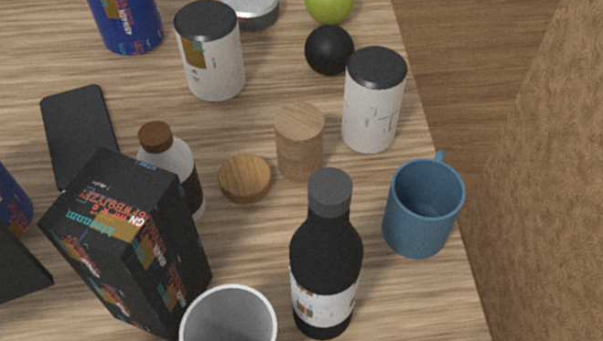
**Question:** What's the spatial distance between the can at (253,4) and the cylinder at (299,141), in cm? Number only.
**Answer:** 29.2

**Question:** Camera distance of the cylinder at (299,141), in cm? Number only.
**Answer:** 57.0

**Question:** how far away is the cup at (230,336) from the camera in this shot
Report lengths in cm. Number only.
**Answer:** 51.0

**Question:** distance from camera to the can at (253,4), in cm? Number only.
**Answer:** 76.7

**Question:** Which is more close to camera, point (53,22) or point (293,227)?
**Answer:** point (293,227)

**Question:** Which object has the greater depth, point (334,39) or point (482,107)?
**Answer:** point (482,107)

